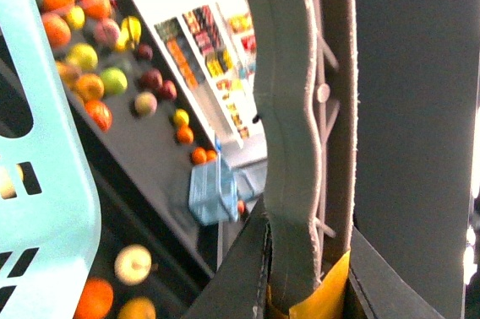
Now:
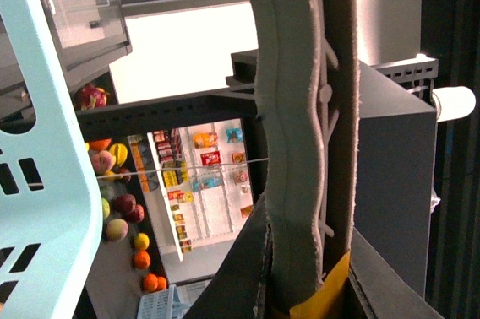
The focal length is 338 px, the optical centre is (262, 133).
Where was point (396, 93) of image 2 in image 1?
out of view
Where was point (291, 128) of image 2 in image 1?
moved
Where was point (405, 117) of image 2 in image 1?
out of view
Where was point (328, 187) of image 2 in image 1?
on the gripper
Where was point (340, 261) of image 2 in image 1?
on the gripper
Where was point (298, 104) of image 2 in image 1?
moved
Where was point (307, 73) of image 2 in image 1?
moved
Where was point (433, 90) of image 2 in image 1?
out of view
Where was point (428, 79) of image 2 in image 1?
out of view
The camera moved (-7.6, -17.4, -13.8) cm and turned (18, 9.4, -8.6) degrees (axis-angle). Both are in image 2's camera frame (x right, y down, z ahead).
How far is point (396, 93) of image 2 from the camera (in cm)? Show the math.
Match in image 1: out of view, so can't triangulate
Estimated depth ≈ 36.6 cm
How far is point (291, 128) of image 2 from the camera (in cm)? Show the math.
Match in image 1: it moved, so can't triangulate
Estimated depth ≈ 6.3 cm
